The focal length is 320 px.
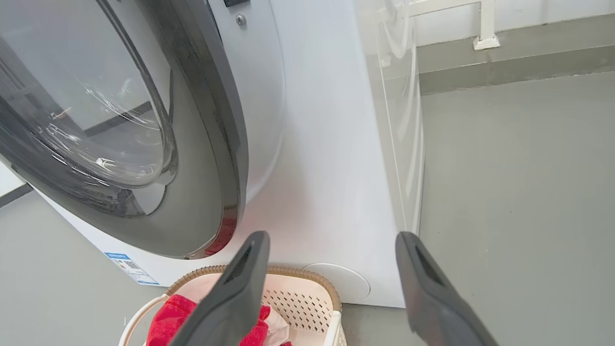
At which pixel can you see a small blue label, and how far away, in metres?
(131,269), 0.684 metres

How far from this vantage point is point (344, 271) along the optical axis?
46.3cm

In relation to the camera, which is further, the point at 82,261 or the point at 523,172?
the point at 82,261

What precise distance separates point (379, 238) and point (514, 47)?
91.0 centimetres

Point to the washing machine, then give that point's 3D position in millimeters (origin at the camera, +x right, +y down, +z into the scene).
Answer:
(328, 150), at (23, -23, 335)

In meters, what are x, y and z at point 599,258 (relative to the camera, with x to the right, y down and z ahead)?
(0.457, 0.133, 0.455)

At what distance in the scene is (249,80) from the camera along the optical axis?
33.2 cm

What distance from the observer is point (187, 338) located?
0.06 meters

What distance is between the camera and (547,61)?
87.1 cm

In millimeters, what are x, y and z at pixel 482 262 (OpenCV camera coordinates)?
(300, 153, 517)

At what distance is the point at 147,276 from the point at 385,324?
0.51 meters

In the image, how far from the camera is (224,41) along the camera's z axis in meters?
0.31

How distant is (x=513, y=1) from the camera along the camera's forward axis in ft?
3.27

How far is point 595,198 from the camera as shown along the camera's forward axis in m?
0.54

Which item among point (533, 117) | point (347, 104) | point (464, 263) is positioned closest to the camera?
point (347, 104)

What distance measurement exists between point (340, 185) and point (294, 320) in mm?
283

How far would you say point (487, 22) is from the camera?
0.97m

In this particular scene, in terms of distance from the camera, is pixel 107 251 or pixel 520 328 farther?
pixel 107 251

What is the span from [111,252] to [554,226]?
0.85 m
